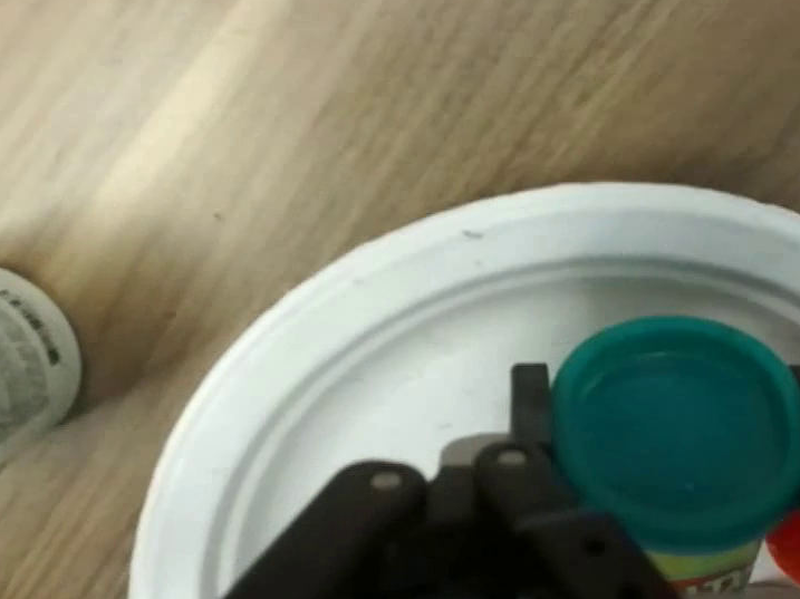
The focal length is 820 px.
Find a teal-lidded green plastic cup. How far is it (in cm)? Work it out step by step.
Pixel: (681, 411)
Edge pixels: (586, 340), (778, 520)
Apparent span = sqrt((778 - 586)^2 + (520 - 340)^2) = 263 px
True span ≈ 4.6 cm
Depth = focal length * true span / apparent span = 820 * 4.6 / 263 = 14.3 cm
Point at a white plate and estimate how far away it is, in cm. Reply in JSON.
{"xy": [359, 377], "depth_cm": 18.5}
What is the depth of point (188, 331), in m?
0.20
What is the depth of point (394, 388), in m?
0.19
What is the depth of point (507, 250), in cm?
16.8
